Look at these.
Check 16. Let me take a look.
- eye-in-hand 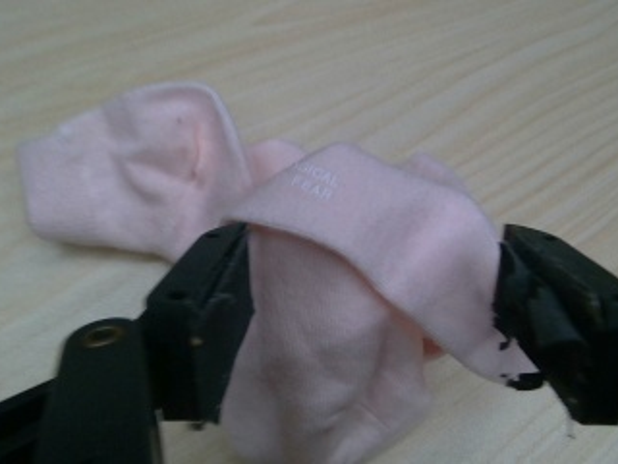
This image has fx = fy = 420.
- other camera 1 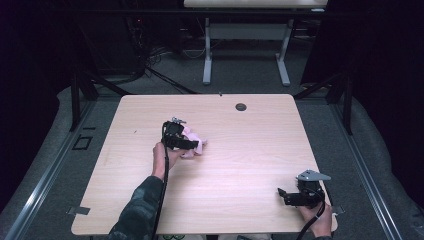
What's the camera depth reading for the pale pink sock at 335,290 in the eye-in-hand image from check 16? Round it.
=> 4 inches or so.
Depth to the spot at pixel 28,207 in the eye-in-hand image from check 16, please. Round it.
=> 6 inches.
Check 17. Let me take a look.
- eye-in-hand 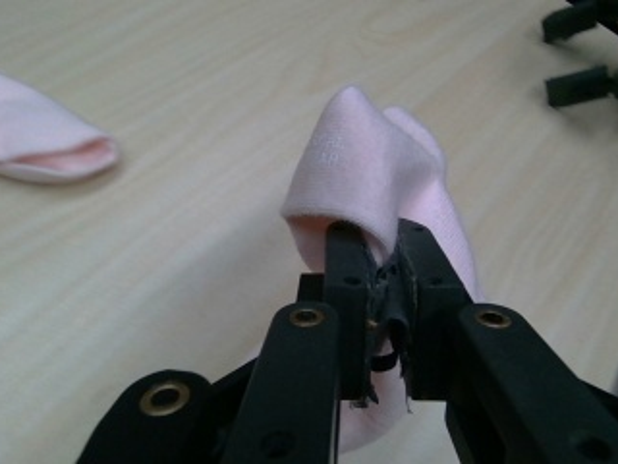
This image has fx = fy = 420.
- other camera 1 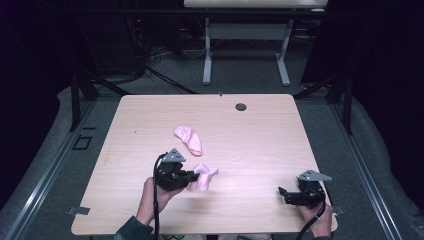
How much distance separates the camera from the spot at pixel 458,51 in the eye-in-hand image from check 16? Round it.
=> Maybe 8 inches.
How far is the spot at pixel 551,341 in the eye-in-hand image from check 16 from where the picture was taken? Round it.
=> About 3 inches from the camera.
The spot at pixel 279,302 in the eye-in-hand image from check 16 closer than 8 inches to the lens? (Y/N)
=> Y.
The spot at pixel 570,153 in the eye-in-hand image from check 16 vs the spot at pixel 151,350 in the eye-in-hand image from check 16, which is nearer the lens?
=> Should be the spot at pixel 151,350 in the eye-in-hand image from check 16.
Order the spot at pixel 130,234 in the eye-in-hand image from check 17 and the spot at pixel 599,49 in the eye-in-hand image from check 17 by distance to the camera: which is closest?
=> The spot at pixel 130,234 in the eye-in-hand image from check 17 is nearer the lens.
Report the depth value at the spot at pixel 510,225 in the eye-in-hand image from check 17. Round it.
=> It's about 10 inches away.
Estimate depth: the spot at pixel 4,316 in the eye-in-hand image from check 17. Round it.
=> Approximately 7 inches.
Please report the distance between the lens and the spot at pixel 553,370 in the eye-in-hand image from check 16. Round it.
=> Roughly 3 inches.
